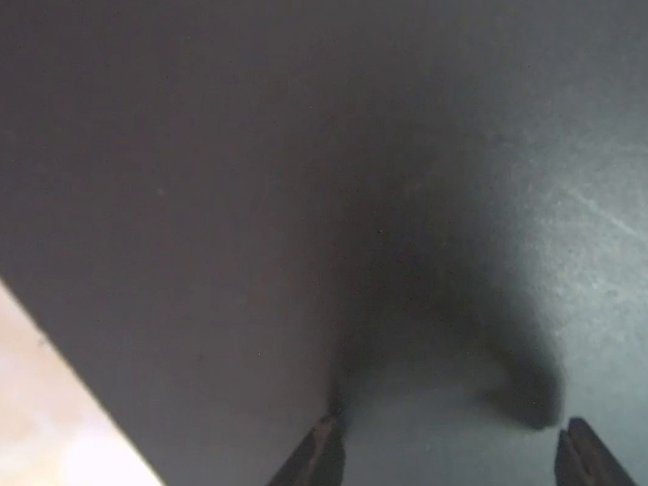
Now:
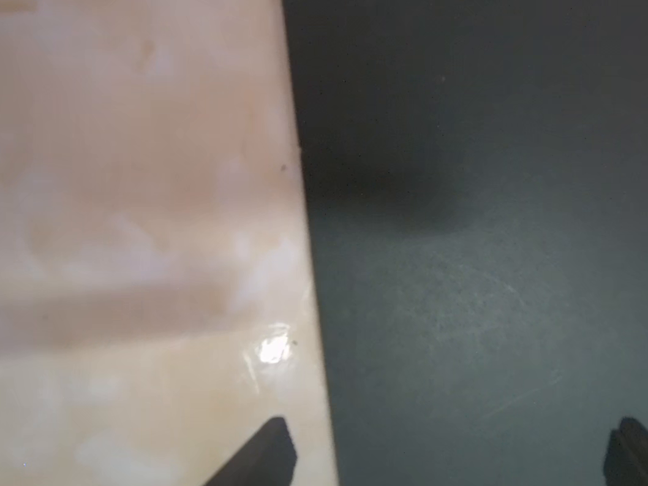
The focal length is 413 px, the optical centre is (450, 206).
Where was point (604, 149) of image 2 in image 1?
[477, 207]
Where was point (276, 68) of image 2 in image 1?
out of view
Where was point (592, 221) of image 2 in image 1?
[502, 309]
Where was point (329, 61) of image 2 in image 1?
[10, 227]
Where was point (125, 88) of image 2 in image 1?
out of view
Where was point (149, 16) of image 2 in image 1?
out of view
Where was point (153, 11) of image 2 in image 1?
out of view
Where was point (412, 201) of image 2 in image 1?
[203, 348]
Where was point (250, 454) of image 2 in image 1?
on the gripper
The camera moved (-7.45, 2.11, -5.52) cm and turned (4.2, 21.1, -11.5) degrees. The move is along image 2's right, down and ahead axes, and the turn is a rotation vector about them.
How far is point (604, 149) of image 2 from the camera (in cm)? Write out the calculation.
Match in image 1: (477, 207)
Lens distortion: small
Corrected for the turn = (477, 207) rotated by (-4.2, -21.1, 11.5) degrees = (318, 228)
Disparity in x = 318 - 604 = -286 px
Pixels from centre = 318 - 450 = -132 px
Depth = (focal length × move right - pixels from centre × move ahead) / disparity = (413 × (-7.45) - (-132) × (-5.52)) / (-286) = (-3076.85 - 728.64) / (-286) = -3805.49 / (-286) = 13.3 cm
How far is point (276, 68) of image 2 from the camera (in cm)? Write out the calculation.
Match in image 1: out of view, so can't triangulate
Depth ≈ 9.5 cm
